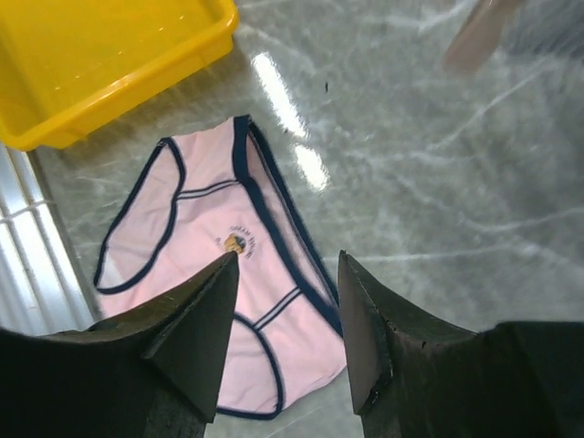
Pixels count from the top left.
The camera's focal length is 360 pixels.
camera to the spot at pixel (272, 241) distance pls

36.8cm.

does the spot at pixel (199, 336) sit closer to the lens than the spot at pixel (507, 237) does

Yes.

Can you tell how far the spot at pixel (256, 122) is from the camera?

38.3cm.

What depth does the camera see the spot at pixel (323, 45) at?

38.9cm.

Judging from the image, how far is the spot at pixel (151, 130) from the spot at pixel (507, 237)?

39.4cm.

Let me know the depth of the spot at pixel (151, 130).

38.4cm.

